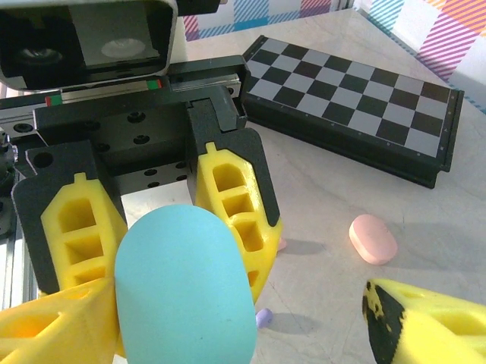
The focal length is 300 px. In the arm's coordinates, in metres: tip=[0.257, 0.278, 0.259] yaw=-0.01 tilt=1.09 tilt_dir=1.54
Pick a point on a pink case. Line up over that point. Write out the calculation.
Pink case: pixel (373, 238)
Going straight down, the gripper lands at: (244, 295)
Error right in the picture ≈ 0.161 m
Error up in the picture ≈ 0.124 m
Picture right, in the arm's axes = (cos(yaw), sin(yaw)) = (cos(-0.01), sin(-0.01)) = (1.000, -0.010)
Picture up, in the arm's axes = (-sin(yaw), cos(yaw)) = (0.010, 1.000)
Move = error right × picture right + error up × picture up = 0.161 × (1.000, -0.010) + 0.124 × (0.010, 1.000) = (0.162, 0.122) m
New position = tip + move = (0.257, 0.278) + (0.162, 0.122) = (0.419, 0.400) m
Distance to move = √(0.162² + 0.122²) = 0.203 m
Lined up before the move (within 0.02 m)? 0.203 ≥ 0.02, so no
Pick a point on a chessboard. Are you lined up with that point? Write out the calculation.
Chessboard: pixel (357, 98)
Going straight down, the gripper lands at: (244, 295)
Error right in the picture ≈ 0.188 m
Error up in the picture ≈ 0.348 m
Picture right, in the arm's axes = (cos(yaw), sin(yaw)) = (cos(-0.01), sin(-0.01)) = (1.000, -0.010)
Picture up, in the arm's axes = (-sin(yaw), cos(yaw)) = (0.010, 1.000)
Move = error right × picture right + error up × picture up = 0.188 × (1.000, -0.010) + 0.348 × (0.010, 1.000) = (0.191, 0.346) m
New position = tip + move = (0.257, 0.278) + (0.191, 0.346) = (0.448, 0.624) m
Distance to move = √(0.191² + 0.346²) = 0.395 m
Lined up (within 0.02 m)? 0.395 ≥ 0.02, so no
